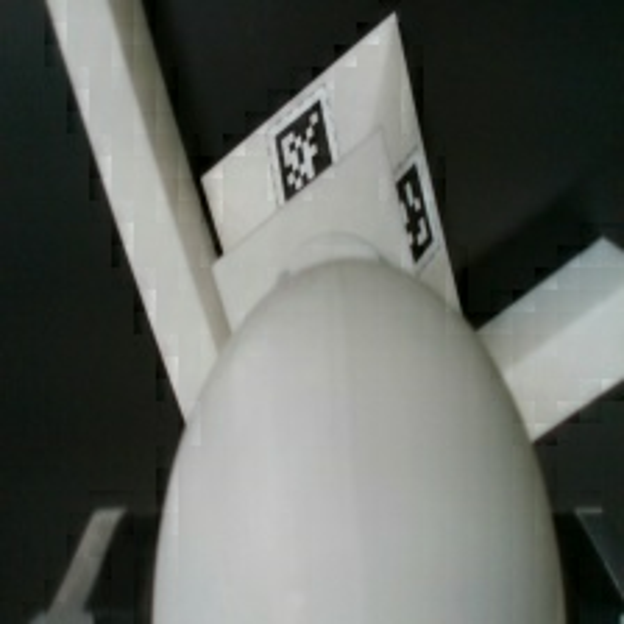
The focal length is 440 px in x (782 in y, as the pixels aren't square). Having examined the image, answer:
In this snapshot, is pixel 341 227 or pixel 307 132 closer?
pixel 341 227

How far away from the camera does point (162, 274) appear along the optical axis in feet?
0.53

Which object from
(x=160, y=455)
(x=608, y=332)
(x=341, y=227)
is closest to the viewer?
(x=341, y=227)

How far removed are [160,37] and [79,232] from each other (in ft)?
0.20

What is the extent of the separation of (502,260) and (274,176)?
99 millimetres

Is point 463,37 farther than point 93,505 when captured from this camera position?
No

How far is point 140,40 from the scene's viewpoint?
16.4 centimetres

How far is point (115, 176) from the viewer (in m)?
0.16

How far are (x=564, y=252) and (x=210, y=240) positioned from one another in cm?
14.7

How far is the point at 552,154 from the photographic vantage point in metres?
0.18

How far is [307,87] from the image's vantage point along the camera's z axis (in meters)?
0.17

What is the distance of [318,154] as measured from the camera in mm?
164

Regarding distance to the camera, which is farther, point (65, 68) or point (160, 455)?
point (160, 455)

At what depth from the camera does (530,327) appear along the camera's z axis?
0.573 feet

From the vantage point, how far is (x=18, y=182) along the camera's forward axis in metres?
0.19

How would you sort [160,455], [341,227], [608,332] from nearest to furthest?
[341,227] → [608,332] → [160,455]

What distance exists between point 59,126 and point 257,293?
117 millimetres

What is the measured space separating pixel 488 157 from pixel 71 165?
177 millimetres

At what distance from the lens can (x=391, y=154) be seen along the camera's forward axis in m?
0.17

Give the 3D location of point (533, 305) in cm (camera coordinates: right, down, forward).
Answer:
(8.9, 0.0, 18.2)

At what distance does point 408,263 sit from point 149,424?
14.0 cm

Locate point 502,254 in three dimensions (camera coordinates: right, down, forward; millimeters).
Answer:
(79, -12, 188)

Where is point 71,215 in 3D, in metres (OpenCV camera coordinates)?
(-0.108, -0.023, 0.195)
